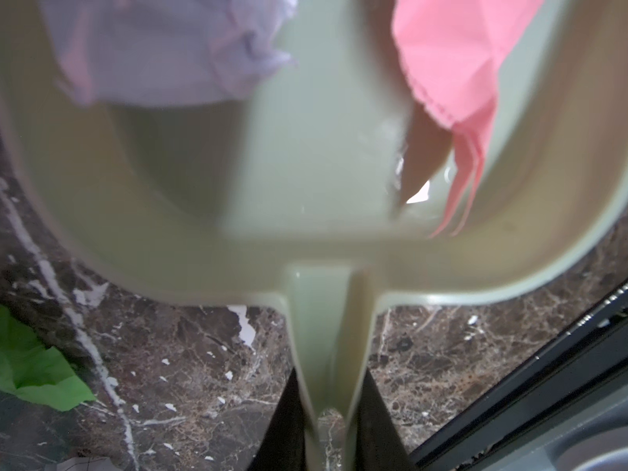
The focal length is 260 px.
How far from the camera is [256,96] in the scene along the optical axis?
0.071 metres

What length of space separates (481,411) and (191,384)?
17.1cm

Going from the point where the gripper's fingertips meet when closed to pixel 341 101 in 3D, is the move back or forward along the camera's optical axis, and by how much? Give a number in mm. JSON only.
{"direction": "back", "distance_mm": 26}

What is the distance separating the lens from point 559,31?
55mm

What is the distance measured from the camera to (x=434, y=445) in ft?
0.586

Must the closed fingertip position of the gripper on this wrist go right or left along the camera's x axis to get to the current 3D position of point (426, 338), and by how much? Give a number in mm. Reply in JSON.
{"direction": "right", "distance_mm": 49}

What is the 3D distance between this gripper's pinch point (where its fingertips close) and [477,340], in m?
0.079

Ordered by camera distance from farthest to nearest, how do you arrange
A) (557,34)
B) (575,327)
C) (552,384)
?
(552,384) → (575,327) → (557,34)

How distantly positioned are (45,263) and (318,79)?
0.133 m

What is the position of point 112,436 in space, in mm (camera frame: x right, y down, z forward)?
(-142, 134, 202)

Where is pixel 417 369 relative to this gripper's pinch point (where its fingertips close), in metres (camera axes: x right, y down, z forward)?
(0.050, 0.017, 0.042)

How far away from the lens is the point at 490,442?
0.565 ft

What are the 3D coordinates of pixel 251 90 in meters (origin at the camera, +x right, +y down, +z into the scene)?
(-0.016, -0.036, 0.071)

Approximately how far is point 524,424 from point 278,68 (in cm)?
22.4

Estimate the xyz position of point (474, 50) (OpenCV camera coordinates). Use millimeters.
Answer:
(31, -33, 48)

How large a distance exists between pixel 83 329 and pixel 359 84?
16.5 centimetres

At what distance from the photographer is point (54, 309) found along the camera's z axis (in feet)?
0.437

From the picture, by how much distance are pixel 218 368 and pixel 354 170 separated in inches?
5.03

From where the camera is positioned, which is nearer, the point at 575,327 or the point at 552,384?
the point at 575,327

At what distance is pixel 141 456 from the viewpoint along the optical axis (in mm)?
217

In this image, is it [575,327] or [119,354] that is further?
[119,354]

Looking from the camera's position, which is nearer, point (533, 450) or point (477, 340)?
point (477, 340)

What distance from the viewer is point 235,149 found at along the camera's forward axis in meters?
0.077

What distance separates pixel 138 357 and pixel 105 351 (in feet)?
0.055

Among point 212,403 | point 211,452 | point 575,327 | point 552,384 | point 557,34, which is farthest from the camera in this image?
point 211,452

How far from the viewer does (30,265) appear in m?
0.119

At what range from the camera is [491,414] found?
0.157 m
